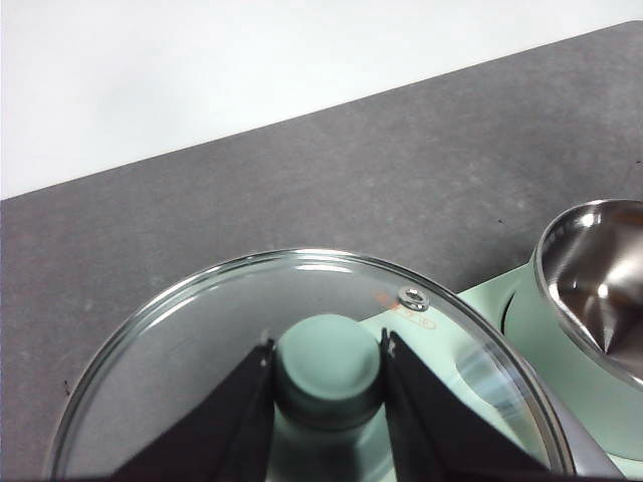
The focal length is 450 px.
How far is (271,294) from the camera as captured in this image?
0.185 meters

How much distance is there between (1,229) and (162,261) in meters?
0.195

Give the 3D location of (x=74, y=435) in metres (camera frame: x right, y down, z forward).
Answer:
(-0.078, 0.060, 0.140)

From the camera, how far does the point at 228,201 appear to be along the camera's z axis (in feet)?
1.763

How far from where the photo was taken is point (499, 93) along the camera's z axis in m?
0.680

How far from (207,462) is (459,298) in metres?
0.133

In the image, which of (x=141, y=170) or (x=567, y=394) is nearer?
(x=567, y=394)

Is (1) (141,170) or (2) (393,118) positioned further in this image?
(2) (393,118)

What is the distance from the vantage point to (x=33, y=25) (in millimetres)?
437

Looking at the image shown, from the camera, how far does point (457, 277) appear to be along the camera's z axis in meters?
0.463

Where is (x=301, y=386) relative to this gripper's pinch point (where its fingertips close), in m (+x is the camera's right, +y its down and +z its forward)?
(-0.007, 0.004, -0.016)

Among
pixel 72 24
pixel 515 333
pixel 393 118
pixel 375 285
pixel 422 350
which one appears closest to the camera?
pixel 422 350

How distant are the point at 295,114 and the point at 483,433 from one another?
2.023ft

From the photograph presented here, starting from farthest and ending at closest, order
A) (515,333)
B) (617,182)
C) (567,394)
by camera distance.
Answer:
(617,182) → (515,333) → (567,394)

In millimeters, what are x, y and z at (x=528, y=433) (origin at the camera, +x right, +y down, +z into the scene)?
(65, 63, 150)

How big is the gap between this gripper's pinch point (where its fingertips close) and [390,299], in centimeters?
6.5

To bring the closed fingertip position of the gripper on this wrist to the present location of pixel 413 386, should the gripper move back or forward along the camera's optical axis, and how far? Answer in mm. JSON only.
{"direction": "back", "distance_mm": 32}

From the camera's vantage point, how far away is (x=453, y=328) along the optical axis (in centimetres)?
17.4

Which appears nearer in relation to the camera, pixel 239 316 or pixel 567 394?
pixel 239 316

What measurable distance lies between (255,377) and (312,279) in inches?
3.76

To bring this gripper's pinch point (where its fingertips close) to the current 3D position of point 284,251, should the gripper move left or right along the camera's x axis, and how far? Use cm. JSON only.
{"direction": "left", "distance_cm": 2.0}

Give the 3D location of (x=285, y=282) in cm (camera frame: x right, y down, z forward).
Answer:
(-1.8, 1.7, 18.9)

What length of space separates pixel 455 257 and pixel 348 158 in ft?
0.650

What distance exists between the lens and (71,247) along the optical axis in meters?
0.489

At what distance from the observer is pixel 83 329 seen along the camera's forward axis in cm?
42.4

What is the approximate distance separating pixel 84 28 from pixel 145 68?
2.73 inches

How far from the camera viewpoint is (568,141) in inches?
23.86
